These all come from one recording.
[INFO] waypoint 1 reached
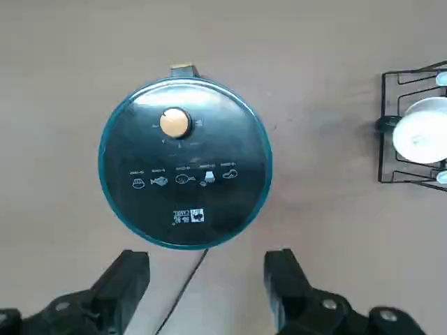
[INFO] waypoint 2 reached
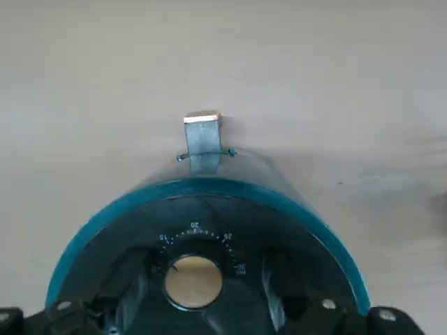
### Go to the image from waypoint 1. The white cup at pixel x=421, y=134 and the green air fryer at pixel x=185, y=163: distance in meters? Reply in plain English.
The real-world distance between the white cup at pixel x=421, y=134 and the green air fryer at pixel x=185, y=163 is approximately 0.38 m.

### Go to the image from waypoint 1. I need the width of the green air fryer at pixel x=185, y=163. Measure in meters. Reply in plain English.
The real-world width of the green air fryer at pixel x=185, y=163 is close to 0.21 m.

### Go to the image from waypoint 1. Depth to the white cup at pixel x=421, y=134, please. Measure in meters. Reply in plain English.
The white cup at pixel x=421, y=134 lies at roughly 0.43 m from the camera.

